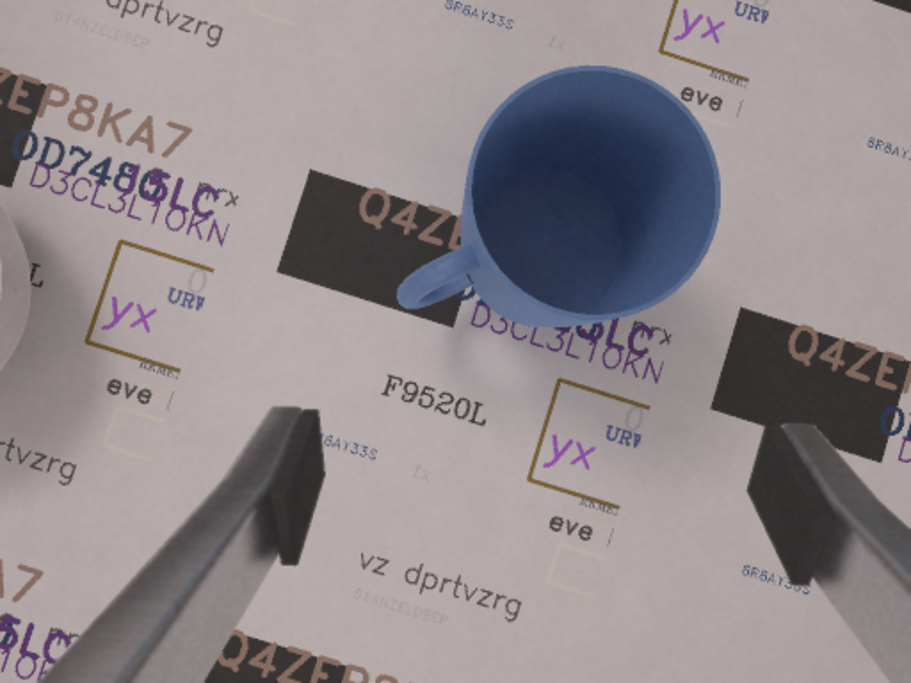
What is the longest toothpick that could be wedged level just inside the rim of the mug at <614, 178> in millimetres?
87 millimetres
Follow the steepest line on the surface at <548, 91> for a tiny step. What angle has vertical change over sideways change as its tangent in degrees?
90 deg
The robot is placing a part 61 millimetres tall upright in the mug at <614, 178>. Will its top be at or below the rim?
yes
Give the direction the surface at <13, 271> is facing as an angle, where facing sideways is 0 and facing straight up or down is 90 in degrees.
5 deg
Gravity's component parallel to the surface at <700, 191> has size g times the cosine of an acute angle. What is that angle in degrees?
0 deg
